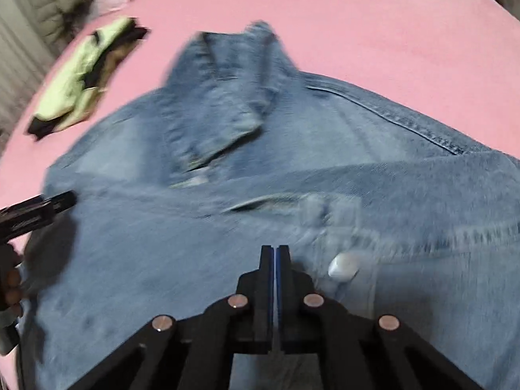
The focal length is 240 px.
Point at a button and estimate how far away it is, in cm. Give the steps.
Pixel: (345, 265)
Endpoints: (334, 280), (354, 252)
Span in pixels = √((354 - 334)² + (280 - 252)²) = 34 px
Physical span ≈ 2.2 cm
Distance from the camera = focal length × physical span / span in pixels = 240 × 2.2 / 34 = 15.5 cm
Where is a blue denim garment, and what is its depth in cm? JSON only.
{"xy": [248, 150], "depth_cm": 20.0}
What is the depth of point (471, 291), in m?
0.112
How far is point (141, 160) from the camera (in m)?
0.224
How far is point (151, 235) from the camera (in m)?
0.179
